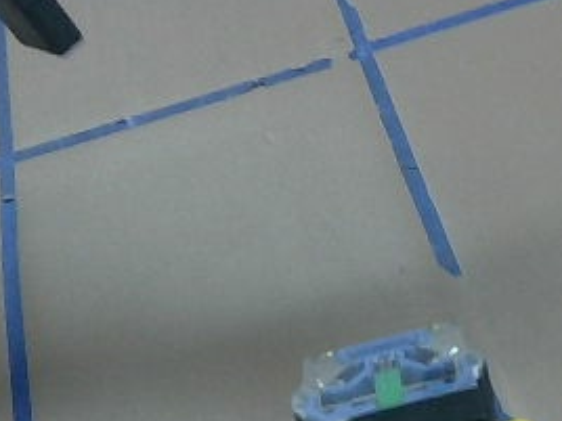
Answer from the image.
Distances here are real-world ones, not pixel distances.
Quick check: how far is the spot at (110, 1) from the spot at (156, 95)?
4.3 in
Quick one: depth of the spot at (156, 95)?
25.2 in
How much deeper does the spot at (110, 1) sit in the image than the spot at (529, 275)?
8.3 in
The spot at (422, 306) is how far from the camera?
19.7 in
